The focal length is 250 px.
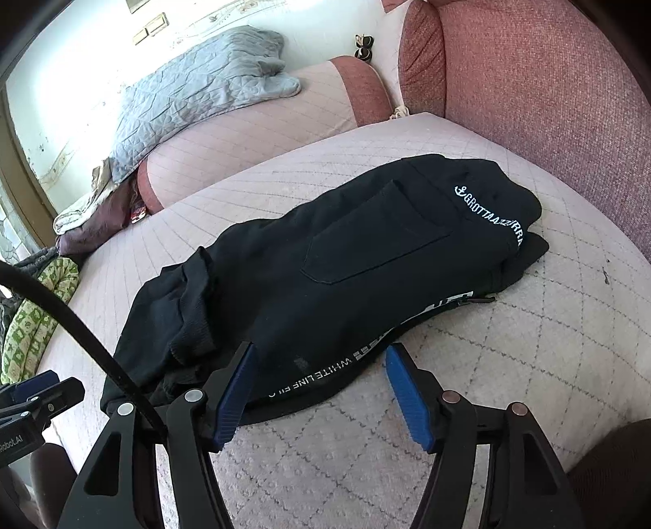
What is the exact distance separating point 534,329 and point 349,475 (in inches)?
5.43

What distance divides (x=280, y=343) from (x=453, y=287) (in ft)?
0.340

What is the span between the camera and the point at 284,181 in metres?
0.398

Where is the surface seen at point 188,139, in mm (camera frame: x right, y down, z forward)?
(-383, -402, 559)

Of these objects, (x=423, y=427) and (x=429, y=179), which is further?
(x=429, y=179)

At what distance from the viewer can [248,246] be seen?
0.226m

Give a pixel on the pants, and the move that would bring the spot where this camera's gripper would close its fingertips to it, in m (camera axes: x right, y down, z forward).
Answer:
(325, 277), offset (0.001, -0.038, 0.032)

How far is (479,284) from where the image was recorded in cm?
13.1

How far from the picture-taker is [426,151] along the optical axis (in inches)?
13.14

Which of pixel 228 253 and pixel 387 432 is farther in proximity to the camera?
pixel 228 253

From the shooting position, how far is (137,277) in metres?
0.357

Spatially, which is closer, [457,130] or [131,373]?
[131,373]

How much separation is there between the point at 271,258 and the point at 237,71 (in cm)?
57.0

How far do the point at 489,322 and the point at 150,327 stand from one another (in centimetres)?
26.7

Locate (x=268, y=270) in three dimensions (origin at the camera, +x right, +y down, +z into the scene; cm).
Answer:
(-4.3, -0.8, 19.7)

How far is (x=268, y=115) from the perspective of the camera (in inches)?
20.75

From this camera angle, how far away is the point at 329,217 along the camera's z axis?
214 mm

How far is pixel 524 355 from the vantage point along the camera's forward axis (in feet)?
0.349
